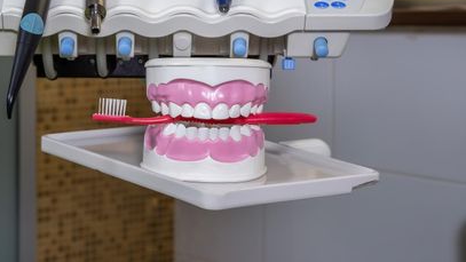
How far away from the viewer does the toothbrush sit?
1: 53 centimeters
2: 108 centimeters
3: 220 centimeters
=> 2
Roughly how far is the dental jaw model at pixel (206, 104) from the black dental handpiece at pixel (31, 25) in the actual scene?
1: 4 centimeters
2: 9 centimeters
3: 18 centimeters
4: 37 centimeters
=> 3
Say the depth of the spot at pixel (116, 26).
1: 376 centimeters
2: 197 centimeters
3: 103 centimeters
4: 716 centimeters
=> 3
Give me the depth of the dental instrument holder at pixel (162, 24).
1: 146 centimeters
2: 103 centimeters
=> 2
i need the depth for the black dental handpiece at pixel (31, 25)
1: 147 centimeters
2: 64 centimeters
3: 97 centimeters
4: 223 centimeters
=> 3
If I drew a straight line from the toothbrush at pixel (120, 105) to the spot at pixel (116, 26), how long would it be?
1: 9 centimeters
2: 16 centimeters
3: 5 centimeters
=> 1
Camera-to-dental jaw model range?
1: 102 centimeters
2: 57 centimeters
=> 1
